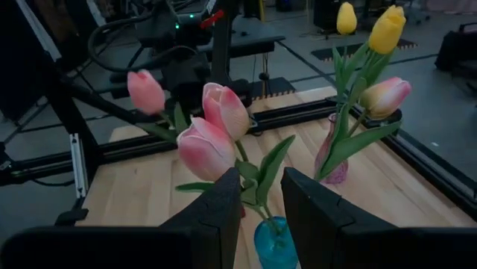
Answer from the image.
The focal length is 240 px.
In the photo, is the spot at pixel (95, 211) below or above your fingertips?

In the photo, the spot at pixel (95, 211) is below the fingertips.

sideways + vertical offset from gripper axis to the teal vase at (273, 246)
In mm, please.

In the gripper's frame, pointing the fingers straight at the teal vase at (273, 246) calls for a shift of 33 millimeters right and 197 millimeters down.

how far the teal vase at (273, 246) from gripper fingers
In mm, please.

Around 253 millimeters to the teal vase at (273, 246).

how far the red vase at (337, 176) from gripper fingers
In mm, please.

Around 441 millimeters to the red vase at (337, 176).

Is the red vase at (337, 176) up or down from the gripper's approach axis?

For pointing at the red vase at (337, 176), the required vertical shift in the gripper's own frame is down.

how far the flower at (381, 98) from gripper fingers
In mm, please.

Around 171 millimeters to the flower at (381, 98).

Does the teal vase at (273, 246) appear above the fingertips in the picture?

No.

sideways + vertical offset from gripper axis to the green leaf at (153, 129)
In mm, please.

Move the gripper 125 millimeters left and 48 millimeters down.

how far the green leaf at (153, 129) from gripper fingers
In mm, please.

Around 241 millimeters to the green leaf at (153, 129).

